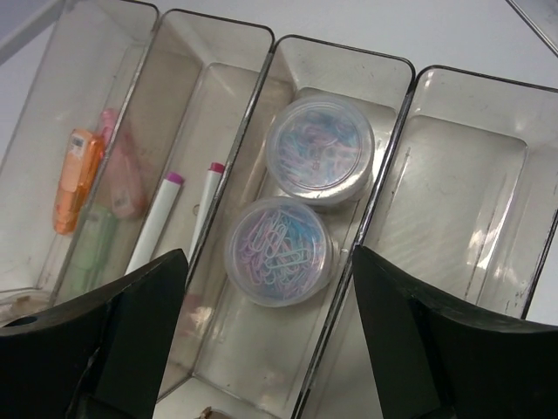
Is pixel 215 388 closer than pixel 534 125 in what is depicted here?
No

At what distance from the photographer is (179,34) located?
0.228 meters

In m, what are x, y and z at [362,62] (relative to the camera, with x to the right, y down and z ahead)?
(0.045, -0.083, 0.190)

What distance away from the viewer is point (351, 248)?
175mm

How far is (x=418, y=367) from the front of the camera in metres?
0.080

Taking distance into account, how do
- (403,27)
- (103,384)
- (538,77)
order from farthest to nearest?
(403,27)
(538,77)
(103,384)

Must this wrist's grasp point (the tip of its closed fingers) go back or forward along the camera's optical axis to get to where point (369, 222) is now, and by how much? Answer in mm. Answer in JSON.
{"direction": "forward", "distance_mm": 20}

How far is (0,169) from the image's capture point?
0.876ft

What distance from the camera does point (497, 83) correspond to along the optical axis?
16.6 centimetres

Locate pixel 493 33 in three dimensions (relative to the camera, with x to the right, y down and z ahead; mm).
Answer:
(142, -119, 227)

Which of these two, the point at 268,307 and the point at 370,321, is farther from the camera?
the point at 268,307

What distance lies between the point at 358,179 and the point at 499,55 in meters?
0.138

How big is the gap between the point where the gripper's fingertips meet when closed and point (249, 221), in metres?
0.054

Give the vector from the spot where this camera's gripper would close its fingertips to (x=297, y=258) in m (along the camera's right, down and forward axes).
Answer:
(0.014, 0.006, 0.038)

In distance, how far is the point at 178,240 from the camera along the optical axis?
0.257 meters

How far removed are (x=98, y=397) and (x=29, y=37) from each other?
394mm

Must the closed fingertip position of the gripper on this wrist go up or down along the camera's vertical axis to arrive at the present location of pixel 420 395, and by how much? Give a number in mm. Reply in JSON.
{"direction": "down", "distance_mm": 23}

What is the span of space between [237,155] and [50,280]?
0.209 metres

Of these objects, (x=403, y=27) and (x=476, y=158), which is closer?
(x=476, y=158)

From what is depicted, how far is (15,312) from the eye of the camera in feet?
0.758

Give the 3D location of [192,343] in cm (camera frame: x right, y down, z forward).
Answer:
(-6.1, 9.1, 23.8)

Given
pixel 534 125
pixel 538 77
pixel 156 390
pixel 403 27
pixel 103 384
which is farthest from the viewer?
pixel 403 27

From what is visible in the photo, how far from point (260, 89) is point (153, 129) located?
0.095m

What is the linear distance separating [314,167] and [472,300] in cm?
12.5

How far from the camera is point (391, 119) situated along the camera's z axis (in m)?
0.231

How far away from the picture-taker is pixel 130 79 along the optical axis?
285 mm
